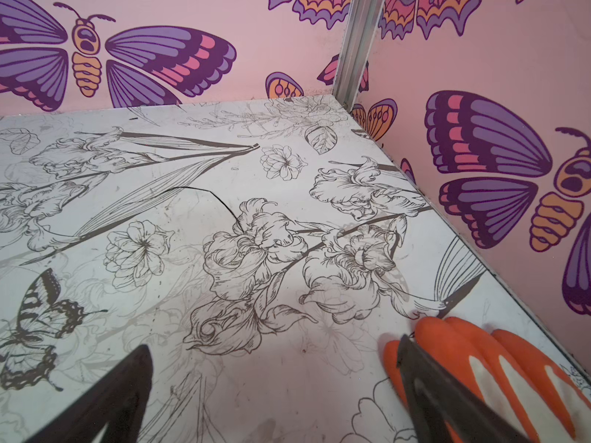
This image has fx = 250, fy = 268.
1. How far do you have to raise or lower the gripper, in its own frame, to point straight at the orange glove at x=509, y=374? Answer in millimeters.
Down 59mm.
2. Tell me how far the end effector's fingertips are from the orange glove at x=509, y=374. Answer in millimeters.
157mm.
